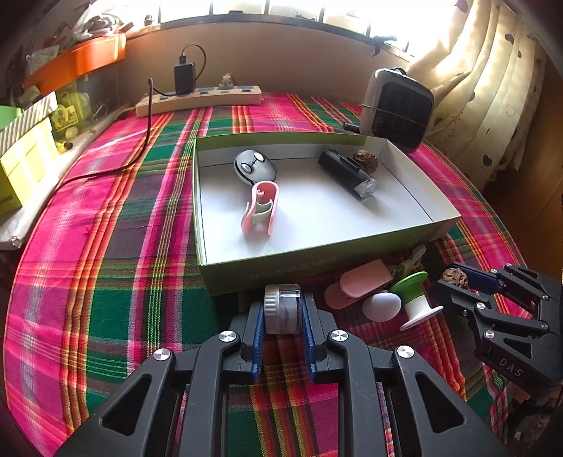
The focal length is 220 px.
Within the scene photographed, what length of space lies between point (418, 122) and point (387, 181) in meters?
0.145

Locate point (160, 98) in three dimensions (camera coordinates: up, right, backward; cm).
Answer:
(27.6, -23.6, -31.0)

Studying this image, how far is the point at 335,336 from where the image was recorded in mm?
77

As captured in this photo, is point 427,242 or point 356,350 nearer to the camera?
point 356,350

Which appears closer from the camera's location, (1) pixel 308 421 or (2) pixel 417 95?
(1) pixel 308 421

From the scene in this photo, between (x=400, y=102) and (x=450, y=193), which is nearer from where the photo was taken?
(x=400, y=102)

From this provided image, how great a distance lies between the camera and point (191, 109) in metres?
0.328

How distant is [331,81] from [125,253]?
602mm

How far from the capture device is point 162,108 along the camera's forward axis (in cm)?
31.2

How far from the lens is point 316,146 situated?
0.748 feet

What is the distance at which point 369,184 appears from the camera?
0.192 meters

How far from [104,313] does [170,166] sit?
165 millimetres

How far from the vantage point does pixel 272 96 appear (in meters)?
0.414

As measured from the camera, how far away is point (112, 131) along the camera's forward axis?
269 mm

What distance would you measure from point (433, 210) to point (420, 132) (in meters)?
0.166

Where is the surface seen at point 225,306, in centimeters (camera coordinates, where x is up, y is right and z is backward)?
(-4.1, -3.4, -12.7)

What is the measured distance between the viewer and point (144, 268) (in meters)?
0.132
